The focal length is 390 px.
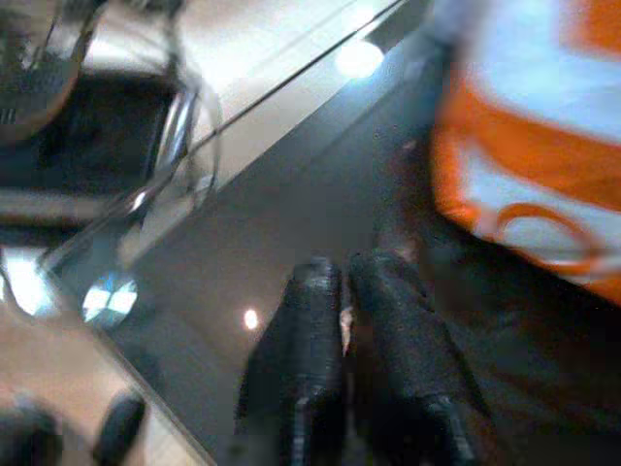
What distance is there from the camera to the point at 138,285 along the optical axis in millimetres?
241

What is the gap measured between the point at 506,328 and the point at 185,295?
0.649 feet

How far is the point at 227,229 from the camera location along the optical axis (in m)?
0.27

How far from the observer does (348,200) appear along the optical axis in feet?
0.92

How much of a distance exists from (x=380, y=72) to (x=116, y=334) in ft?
0.94

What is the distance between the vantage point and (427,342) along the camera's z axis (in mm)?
63

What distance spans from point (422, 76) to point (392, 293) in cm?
31.2

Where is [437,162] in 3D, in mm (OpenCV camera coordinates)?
(96, -48, 297)

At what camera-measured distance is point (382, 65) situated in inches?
13.64

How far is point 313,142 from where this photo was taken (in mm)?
305

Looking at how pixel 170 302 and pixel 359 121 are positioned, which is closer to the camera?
pixel 170 302

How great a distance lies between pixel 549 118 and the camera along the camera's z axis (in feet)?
0.60

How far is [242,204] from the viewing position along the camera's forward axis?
0.902 feet

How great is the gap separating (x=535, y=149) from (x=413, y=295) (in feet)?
0.52

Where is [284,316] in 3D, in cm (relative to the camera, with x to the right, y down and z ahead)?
(-0.4, 1.6, 7.2)

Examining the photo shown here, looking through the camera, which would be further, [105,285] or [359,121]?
[359,121]

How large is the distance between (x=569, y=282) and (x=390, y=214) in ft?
0.40

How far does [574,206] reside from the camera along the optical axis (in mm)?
192

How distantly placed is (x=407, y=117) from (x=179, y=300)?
0.22 m

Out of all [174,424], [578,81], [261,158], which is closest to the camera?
[578,81]

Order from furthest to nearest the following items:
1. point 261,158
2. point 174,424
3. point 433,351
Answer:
point 261,158 → point 174,424 → point 433,351

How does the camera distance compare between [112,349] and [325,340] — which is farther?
[112,349]

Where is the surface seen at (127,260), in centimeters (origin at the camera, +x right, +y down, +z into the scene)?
(-11.5, 2.2, 24.9)
